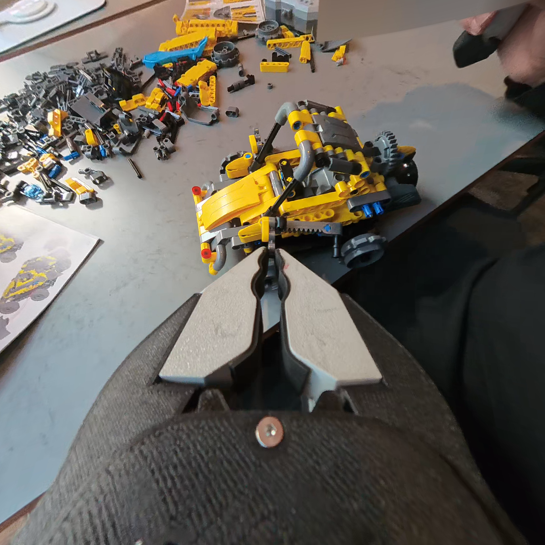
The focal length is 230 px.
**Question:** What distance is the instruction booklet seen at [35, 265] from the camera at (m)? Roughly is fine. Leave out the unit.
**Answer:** 0.22

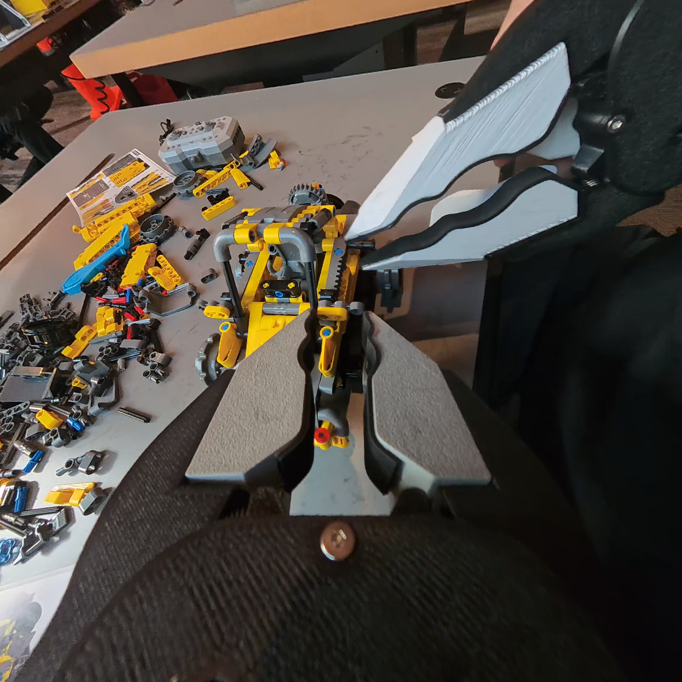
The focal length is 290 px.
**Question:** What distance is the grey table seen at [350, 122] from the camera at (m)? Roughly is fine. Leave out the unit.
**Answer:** 0.35

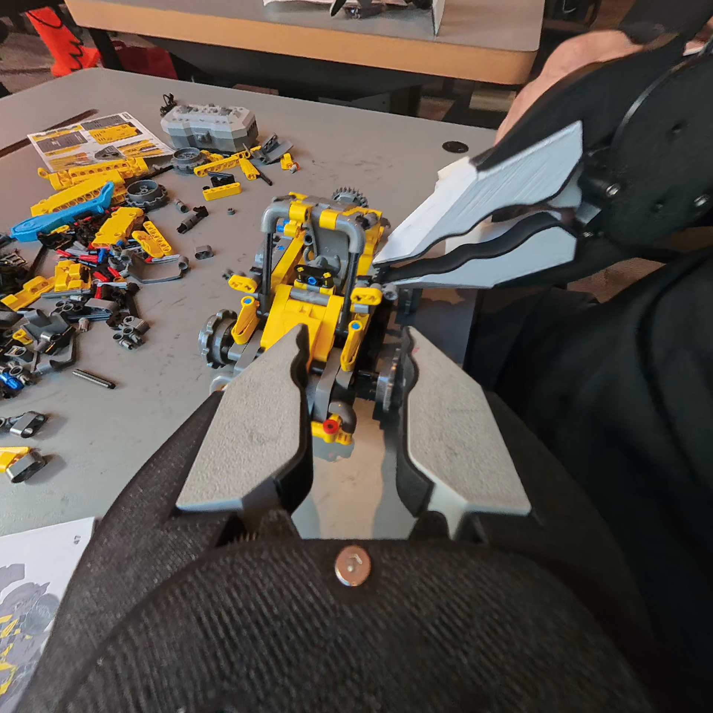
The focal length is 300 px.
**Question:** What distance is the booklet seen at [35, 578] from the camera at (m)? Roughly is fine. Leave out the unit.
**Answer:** 0.14

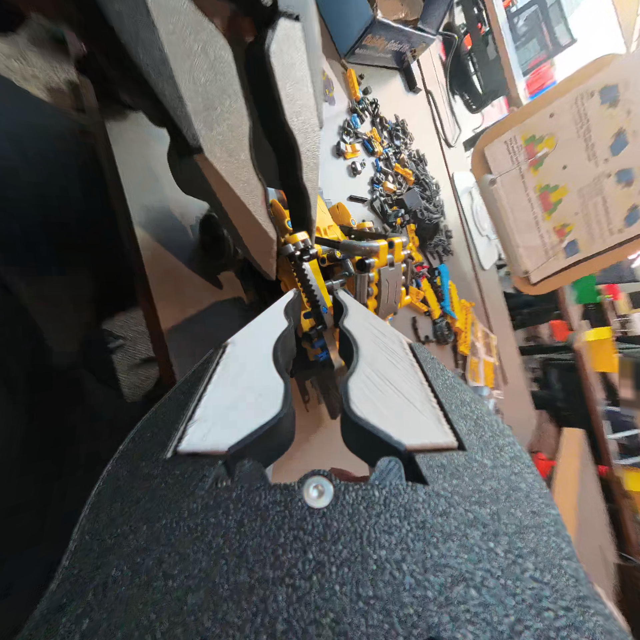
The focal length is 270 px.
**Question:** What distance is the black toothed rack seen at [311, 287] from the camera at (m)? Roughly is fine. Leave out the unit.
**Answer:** 0.15

